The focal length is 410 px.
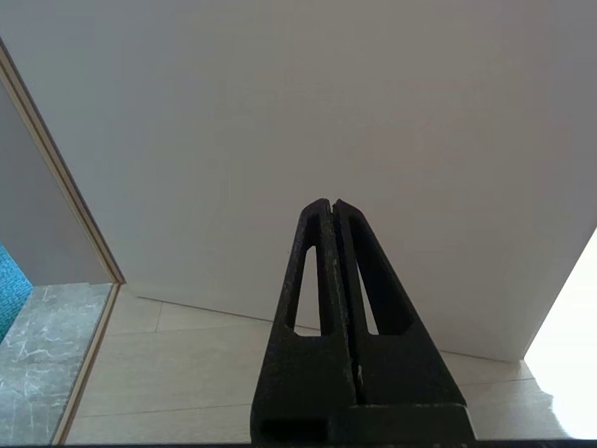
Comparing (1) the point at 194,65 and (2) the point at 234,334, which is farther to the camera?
(2) the point at 234,334

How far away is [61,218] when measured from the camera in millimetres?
899

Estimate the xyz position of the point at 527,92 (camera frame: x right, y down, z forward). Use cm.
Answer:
(28.2, -16.2, 50.3)

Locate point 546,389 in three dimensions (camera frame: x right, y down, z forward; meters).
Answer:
(0.497, 0.333, 0.808)

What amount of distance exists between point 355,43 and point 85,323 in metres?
0.873

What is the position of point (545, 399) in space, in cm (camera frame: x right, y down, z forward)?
(48.6, 34.7, 79.4)

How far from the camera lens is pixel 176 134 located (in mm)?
674

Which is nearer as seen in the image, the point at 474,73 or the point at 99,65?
the point at 474,73

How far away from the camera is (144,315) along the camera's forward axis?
993 millimetres

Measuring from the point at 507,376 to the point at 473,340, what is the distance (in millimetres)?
109

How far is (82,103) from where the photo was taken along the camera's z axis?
0.681 meters

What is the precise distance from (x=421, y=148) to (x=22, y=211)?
33.84 inches

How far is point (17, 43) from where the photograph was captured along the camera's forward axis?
63.9cm

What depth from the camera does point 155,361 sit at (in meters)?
0.898

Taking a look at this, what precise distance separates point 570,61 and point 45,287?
3.928 ft

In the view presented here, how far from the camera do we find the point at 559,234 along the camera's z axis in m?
0.621

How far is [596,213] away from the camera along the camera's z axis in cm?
58.2

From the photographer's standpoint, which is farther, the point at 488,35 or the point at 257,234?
the point at 257,234

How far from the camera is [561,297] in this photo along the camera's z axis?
964 millimetres

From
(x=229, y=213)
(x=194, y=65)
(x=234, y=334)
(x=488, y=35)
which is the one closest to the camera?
(x=488, y=35)

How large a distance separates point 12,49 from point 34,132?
158 mm

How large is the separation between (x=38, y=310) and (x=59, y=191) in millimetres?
350

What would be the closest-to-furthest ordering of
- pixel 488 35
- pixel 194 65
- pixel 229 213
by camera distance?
pixel 488 35
pixel 194 65
pixel 229 213
